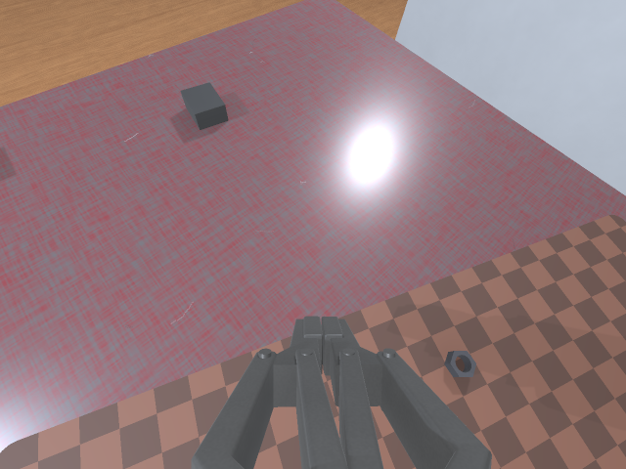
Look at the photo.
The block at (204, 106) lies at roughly 27 cm from the camera.
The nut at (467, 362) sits 20 cm from the camera.
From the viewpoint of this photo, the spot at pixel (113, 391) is 18 cm away.
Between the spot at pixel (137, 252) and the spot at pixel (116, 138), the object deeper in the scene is the spot at pixel (116, 138).
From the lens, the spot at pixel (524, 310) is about 23 cm away.
